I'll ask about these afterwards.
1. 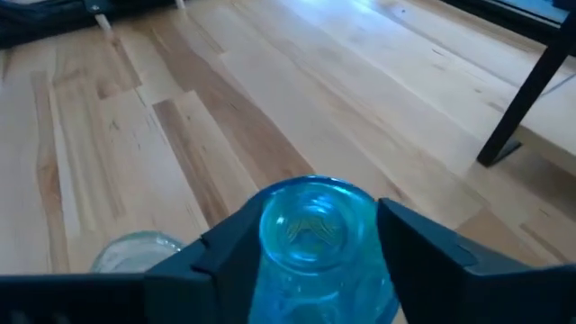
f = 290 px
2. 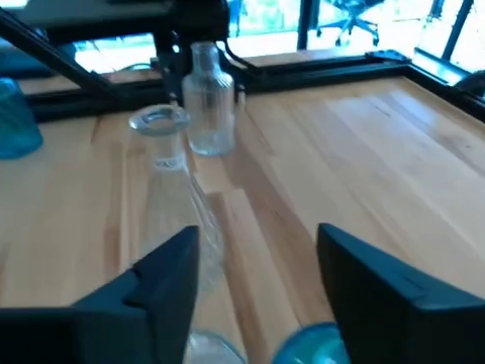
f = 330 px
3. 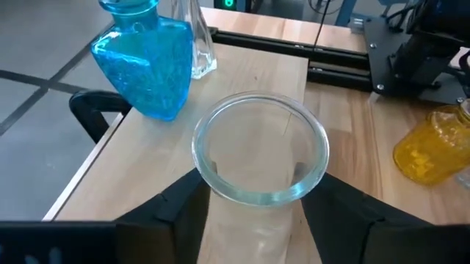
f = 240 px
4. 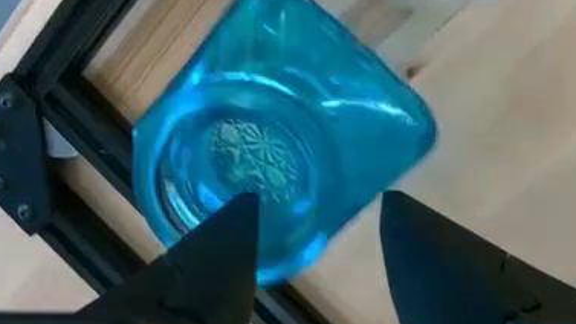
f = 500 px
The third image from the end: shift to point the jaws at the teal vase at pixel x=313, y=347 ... Right: 28 mm, down: 66 mm.
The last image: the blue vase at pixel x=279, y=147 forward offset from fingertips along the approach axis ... 19 mm.
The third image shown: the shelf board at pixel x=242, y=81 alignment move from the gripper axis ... Left: 4 mm, up: 18 mm.
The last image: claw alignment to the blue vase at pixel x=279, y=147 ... Left: 11 mm, up: 9 mm.
